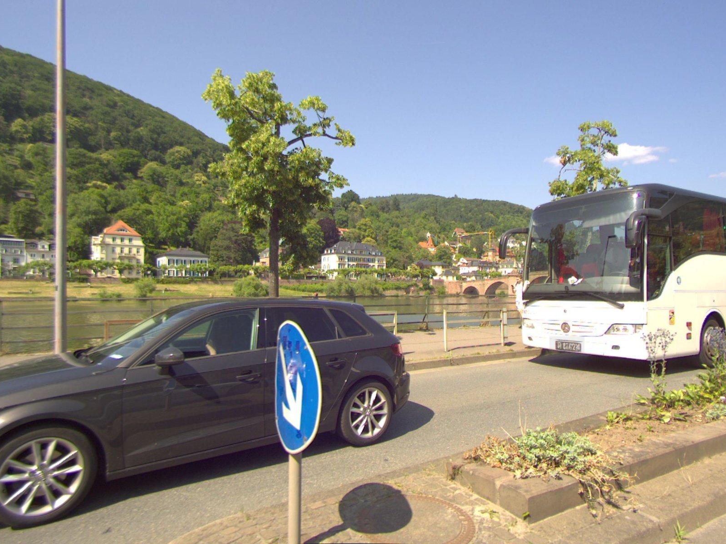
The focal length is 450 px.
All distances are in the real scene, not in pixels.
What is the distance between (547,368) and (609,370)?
106cm

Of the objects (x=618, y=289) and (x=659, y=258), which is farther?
(x=659, y=258)

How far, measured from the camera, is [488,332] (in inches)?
530

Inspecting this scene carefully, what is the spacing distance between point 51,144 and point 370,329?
16.9 ft

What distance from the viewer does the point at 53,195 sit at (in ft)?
19.8

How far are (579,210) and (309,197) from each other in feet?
20.3

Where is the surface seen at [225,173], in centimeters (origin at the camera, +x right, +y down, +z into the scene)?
(-333, -229, 1076)

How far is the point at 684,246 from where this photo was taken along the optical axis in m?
8.75

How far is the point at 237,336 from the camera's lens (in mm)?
4211

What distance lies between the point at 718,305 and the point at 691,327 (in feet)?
4.00

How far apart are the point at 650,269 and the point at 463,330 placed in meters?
6.22

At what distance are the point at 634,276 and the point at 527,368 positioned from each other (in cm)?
257

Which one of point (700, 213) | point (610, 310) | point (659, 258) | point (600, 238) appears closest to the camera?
point (610, 310)

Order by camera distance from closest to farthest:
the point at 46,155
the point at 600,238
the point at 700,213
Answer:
1. the point at 46,155
2. the point at 700,213
3. the point at 600,238

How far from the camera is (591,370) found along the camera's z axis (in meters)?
8.42

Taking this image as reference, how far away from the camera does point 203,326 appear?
375cm

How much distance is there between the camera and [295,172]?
30.7ft

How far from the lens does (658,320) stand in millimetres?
7870

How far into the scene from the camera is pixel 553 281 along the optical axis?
363 inches

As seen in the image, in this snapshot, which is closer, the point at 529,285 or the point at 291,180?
the point at 529,285

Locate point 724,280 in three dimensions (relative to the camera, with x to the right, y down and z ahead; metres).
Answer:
(7.39, 0.17, 9.27)

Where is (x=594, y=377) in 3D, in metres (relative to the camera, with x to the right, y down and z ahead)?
(3.93, 1.73, 7.65)

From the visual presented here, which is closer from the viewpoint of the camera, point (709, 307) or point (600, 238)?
point (709, 307)
